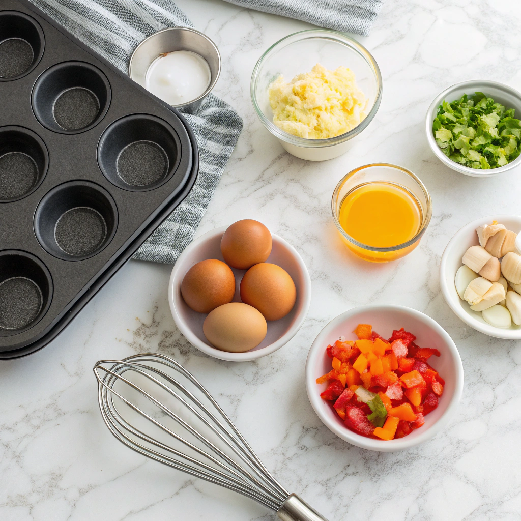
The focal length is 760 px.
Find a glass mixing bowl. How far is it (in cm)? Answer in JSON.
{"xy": [304, 61], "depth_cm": 72.2}
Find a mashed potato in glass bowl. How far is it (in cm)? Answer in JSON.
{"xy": [316, 92], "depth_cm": 65.9}
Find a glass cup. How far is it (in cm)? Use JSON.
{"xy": [382, 177], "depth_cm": 68.1}
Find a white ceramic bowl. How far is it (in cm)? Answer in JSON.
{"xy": [385, 328], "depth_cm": 64.6}
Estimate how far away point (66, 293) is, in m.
0.606
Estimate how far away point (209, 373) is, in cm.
66.1
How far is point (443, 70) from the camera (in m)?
0.735
